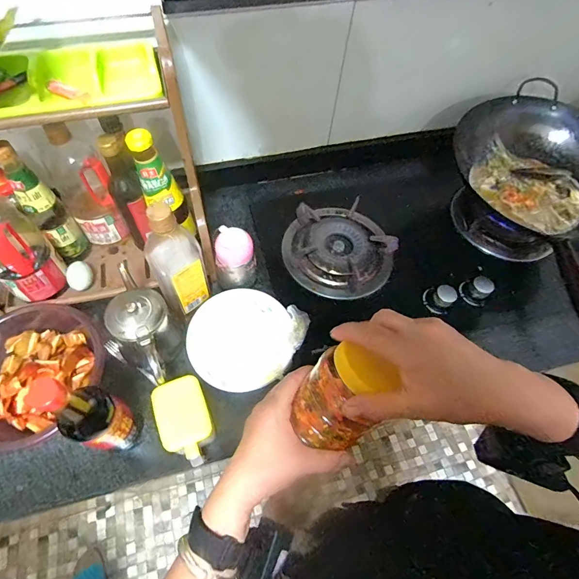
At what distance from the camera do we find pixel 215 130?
718mm

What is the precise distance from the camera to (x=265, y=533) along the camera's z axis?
13.97 inches

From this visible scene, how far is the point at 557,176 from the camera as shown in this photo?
2.426ft

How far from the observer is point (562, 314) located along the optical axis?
0.732m

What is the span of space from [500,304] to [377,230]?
0.321 m

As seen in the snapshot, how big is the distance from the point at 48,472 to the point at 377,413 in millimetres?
521

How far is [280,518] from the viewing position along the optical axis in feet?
3.752

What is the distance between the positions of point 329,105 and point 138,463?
77.5cm

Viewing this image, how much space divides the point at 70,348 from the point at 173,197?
31.0cm

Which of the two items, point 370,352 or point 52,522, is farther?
point 52,522

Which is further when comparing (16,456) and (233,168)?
(233,168)

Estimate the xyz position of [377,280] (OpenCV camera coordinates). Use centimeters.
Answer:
(17.5, -2.0, 73.5)

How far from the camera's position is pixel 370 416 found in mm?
303

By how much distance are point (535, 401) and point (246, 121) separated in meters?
0.685

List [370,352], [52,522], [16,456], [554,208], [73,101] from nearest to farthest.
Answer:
[370,352], [73,101], [16,456], [554,208], [52,522]

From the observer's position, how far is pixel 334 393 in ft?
1.062

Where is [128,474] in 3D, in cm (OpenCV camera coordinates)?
(-25.0, 28.5, 54.2)

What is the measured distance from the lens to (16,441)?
1.702 feet

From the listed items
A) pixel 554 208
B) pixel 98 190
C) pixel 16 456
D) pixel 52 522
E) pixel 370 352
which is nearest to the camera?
pixel 370 352

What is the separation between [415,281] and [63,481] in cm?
79.6

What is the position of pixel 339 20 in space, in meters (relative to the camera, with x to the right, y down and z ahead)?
(0.088, -0.480, 0.630)

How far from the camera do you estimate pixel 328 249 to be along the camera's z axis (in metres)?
0.720

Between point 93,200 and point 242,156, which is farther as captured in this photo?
point 242,156
